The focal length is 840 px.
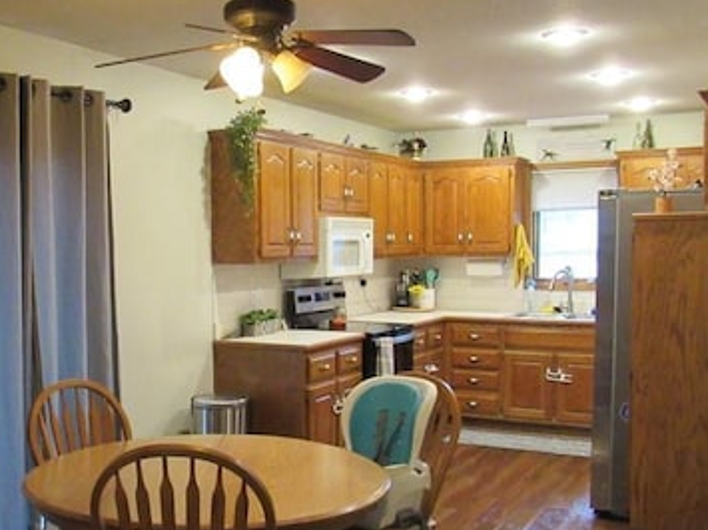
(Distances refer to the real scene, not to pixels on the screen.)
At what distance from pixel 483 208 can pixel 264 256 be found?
8.61 feet

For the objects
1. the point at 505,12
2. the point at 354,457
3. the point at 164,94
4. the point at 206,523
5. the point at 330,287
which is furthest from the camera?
the point at 330,287

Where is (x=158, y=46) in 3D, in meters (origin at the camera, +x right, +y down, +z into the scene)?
(-0.95, -1.06, 4.06)

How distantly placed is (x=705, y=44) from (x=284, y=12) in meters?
2.53

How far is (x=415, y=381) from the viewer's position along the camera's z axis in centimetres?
315

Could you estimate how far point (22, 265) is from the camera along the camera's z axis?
138 inches

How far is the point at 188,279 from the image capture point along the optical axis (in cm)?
473

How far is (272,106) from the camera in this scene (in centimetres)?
560

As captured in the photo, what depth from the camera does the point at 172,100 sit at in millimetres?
4657

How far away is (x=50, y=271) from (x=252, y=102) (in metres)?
2.15

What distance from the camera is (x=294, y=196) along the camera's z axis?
520 cm

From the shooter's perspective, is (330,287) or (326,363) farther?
(330,287)

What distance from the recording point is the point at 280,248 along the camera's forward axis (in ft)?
16.6

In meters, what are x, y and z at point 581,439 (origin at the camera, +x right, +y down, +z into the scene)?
(1.64, 1.28, 6.35)

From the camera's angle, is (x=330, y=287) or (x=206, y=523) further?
(x=330, y=287)

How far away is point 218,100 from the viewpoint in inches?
199

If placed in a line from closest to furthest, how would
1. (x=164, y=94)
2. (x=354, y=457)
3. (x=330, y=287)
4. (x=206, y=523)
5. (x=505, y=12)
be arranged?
(x=206, y=523)
(x=354, y=457)
(x=505, y=12)
(x=164, y=94)
(x=330, y=287)

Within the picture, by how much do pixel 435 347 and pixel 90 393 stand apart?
11.8 ft

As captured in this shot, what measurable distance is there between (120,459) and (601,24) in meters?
2.99

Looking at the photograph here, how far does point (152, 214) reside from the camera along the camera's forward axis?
14.6ft

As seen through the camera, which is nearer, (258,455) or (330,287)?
(258,455)

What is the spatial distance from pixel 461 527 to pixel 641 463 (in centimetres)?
92

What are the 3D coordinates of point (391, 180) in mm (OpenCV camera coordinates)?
(277, -645, 6607)
